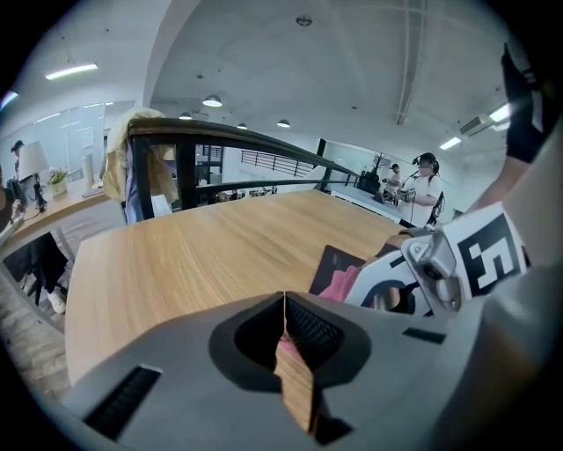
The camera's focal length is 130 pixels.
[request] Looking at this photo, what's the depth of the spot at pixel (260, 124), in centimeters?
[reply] 501.6
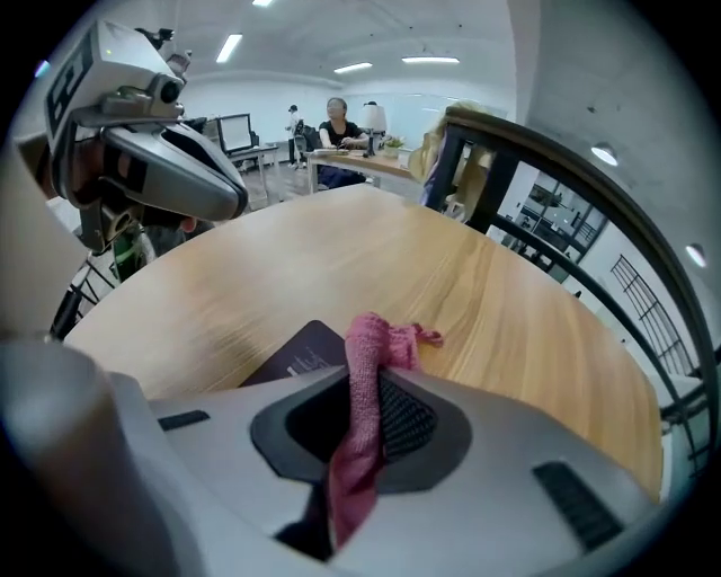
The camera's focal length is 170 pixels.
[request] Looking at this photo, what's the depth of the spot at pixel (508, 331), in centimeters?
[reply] 15.8
